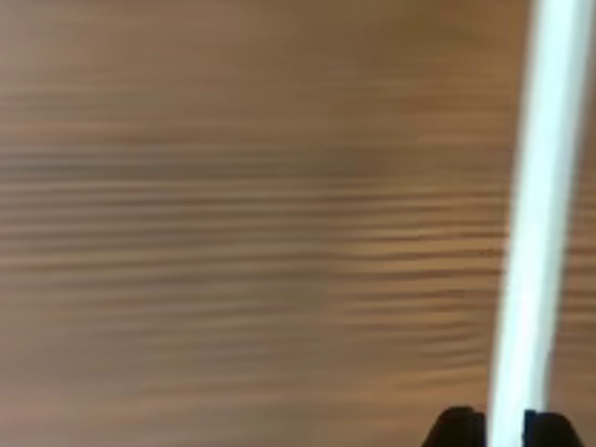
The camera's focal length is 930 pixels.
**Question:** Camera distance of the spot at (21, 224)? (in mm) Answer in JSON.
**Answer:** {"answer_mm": 183}

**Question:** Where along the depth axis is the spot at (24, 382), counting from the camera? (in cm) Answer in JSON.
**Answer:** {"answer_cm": 19.1}

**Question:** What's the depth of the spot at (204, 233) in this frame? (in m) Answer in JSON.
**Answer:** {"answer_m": 0.177}

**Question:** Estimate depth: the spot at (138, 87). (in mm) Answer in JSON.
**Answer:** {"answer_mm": 172}

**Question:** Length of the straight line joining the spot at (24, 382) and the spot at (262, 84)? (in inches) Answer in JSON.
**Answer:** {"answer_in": 2.8}

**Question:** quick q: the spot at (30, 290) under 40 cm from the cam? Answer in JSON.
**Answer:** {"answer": true}

